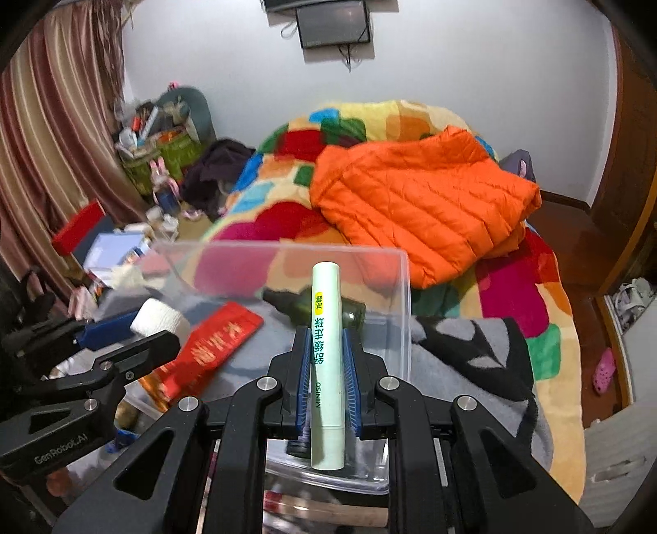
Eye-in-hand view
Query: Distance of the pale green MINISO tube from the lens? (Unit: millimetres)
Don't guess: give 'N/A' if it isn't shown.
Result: 114 millimeters
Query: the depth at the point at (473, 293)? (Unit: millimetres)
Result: 384 millimeters
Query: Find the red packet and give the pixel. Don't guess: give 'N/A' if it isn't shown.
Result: (214, 349)
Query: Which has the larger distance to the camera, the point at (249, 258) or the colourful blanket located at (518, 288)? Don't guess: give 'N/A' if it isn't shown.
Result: the colourful blanket located at (518, 288)
